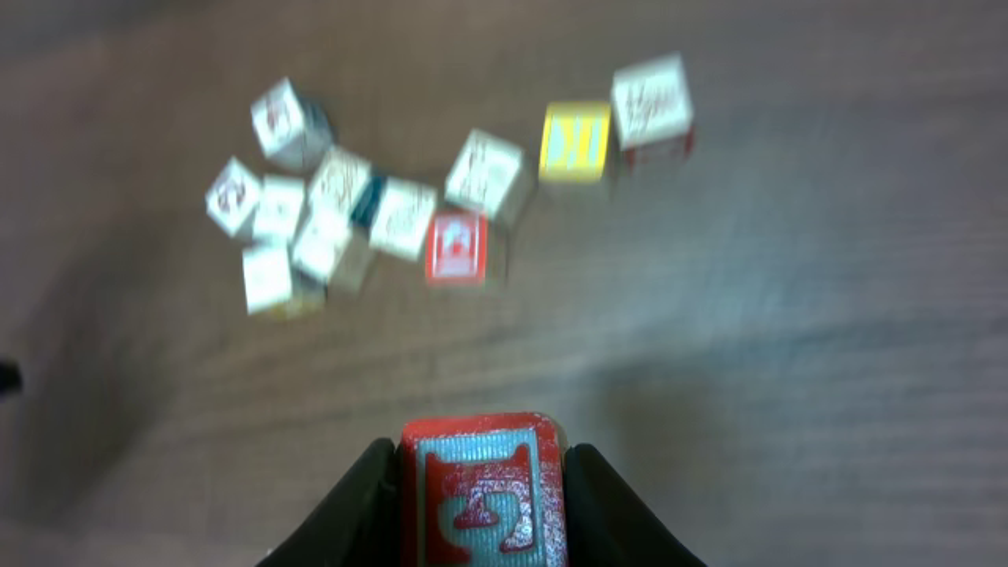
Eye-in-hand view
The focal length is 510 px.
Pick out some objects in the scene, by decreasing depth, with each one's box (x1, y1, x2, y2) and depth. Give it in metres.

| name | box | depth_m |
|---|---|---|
| white cube block | [206, 159, 261, 238] | 0.288 |
| white cube block | [252, 79, 334, 173] | 0.283 |
| white cube block | [254, 176, 306, 244] | 0.276 |
| white cube block | [243, 244, 324, 317] | 0.267 |
| white cube block | [309, 148, 372, 219] | 0.265 |
| white cube block | [293, 208, 373, 291] | 0.261 |
| white cube block | [370, 178, 438, 261] | 0.249 |
| white cube block | [446, 129, 536, 227] | 0.238 |
| red cube block | [425, 213, 506, 288] | 0.235 |
| yellow cube block | [539, 102, 611, 197] | 0.225 |
| white cube block | [611, 54, 695, 164] | 0.219 |
| red cube block | [400, 413, 567, 567] | 0.082 |

